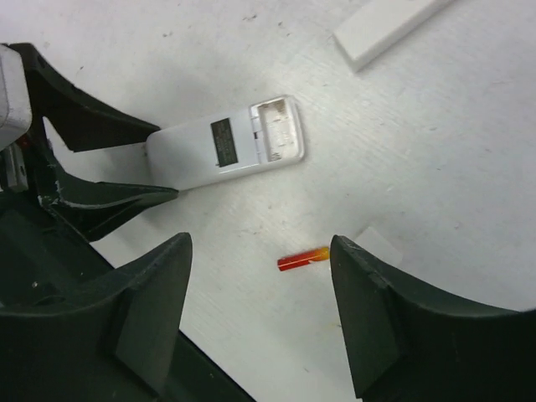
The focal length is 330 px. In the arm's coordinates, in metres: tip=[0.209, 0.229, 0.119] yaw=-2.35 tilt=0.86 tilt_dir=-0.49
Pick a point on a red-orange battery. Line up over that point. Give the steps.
Red-orange battery: at (319, 255)
Spot straight below the gripper: (309, 215)
Offset right in the image ~ 0.010 m
Offset up in the image ~ -0.030 m
Image right, in the arm's axes = (cos(yaw), sin(yaw)) = (cos(-2.35), sin(-2.35)) = (-0.703, -0.711)
Image up, in the arm's axes = (-sin(yaw), cos(yaw)) = (0.711, -0.703)
Move = offset right * image right + offset up * image up = 0.010 * (-0.703, -0.711) + (-0.030) * (0.711, -0.703) = (-0.028, 0.014) m
New position = tip + move = (0.209, 0.229) + (-0.028, 0.014) = (0.181, 0.243) m
Length of the move = sqrt((-0.028)**2 + 0.014**2) = 0.031 m
Already lined up (within 0.02 m)? 0.031 >= 0.02, so no
